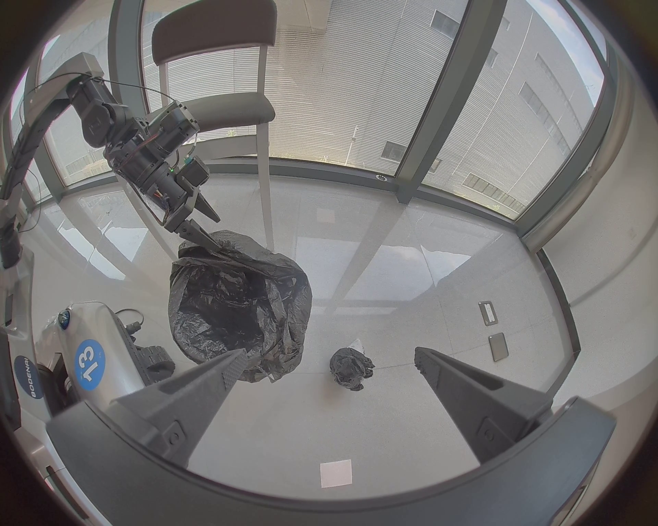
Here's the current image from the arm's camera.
how far pixel (311, 148) from pixel (263, 330)
Answer in millimetres. Just the number.
912
Need depth of pixel (377, 230) from the camera. Answer in millimetres. Just the number.
761
Which is the far one, pixel (327, 266) or pixel (311, 148)?
pixel (311, 148)
Say the depth of pixel (329, 374). Answer in millimetres. Just the number.
431
Which of these is closer to the viewer: pixel (396, 329) or pixel (372, 133)?
pixel (396, 329)
Report the depth value at pixel (263, 330). Answer in millimetres. Just the number.
254
What is the Euclidean distance between pixel (372, 133) and pixel (396, 329) in millimetres? Just the number.
902
